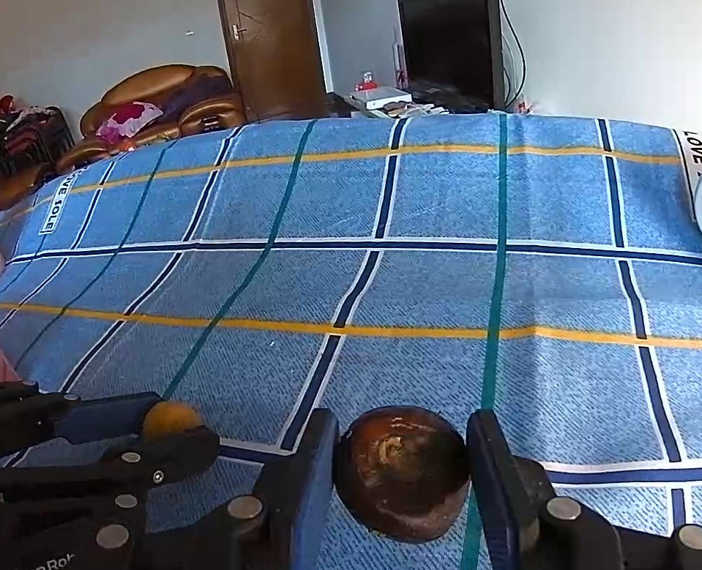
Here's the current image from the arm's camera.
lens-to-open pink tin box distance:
can't see any open pink tin box
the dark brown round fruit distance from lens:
10.6 centimetres
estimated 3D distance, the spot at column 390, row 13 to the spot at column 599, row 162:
264.0 centimetres
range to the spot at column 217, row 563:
6.2 centimetres
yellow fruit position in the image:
column 171, row 418
